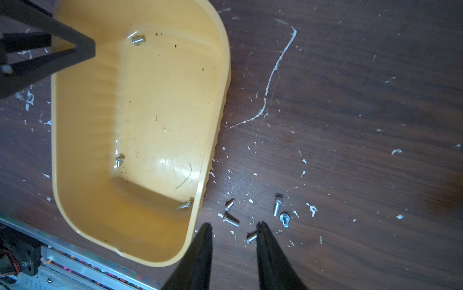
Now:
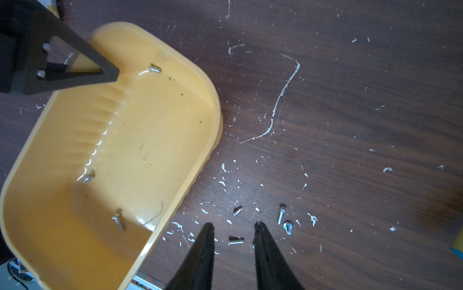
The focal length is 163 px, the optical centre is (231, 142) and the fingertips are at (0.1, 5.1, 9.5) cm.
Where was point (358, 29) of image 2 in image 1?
out of view
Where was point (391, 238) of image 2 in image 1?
[397, 227]
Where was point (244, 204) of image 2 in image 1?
[236, 196]
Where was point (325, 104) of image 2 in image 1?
[326, 78]
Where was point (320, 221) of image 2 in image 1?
[320, 211]
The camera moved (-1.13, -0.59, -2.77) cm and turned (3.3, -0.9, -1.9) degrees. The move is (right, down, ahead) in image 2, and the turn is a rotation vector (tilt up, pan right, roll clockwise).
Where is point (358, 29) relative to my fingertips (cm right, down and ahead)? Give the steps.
Match in image 1: out of view, so can't triangulate
Depth by eye ≈ 18.6 cm
Right of the camera ≈ 14.6 cm
Down from the camera ≈ -12.1 cm
From the fingertips = (right, down, depth) - fingertips = (14.6, -12.1, 18.6) - (0.1, 5.1, 9.5) = (14.5, -17.2, 9.1) cm
Between the fingers? no
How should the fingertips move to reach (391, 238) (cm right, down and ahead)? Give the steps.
Match in image 1: (397, 227)
Lens distortion: small
Without the rotation = (397, 227) rotated by (-3.3, 0.9, 1.9) degrees = (405, 247)
Parallax in x = 405 - 391 = 14 px
Pixels from centre = 405 - 231 = 174 px
Depth = (focal length · move right - pixels from centre · move ahead) / parallax = (163 · (-1.13) - 174 · (-2.77)) / 14 = (-184.19 - (-481.98)) / 14 = 297.79 / 14 = 21.3 cm
Right of the camera ≈ 21.0 cm
Down from the camera ≈ 11.8 cm
From the fingertips = (right, down, depth) - fingertips = (21.0, 11.8, 21.3) - (0.1, 5.1, 9.5) = (20.9, 6.7, 11.8) cm
Between the fingers? no
